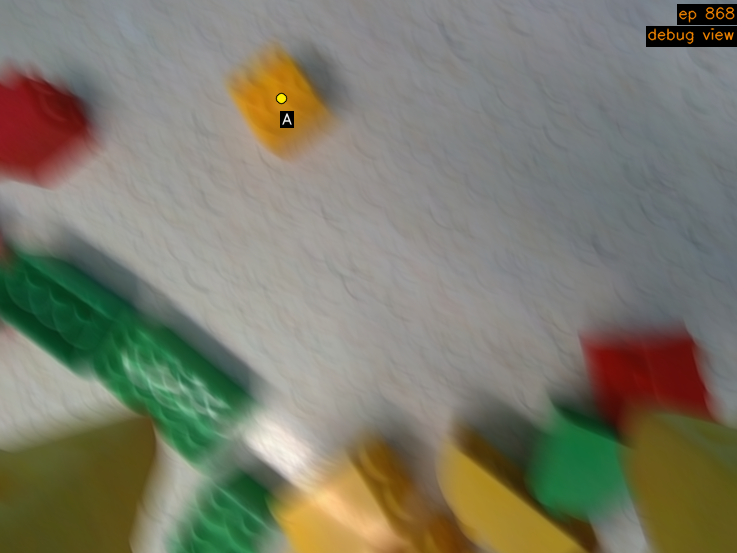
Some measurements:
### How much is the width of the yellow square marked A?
1.2 inches

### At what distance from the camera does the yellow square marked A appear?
8.6 inches

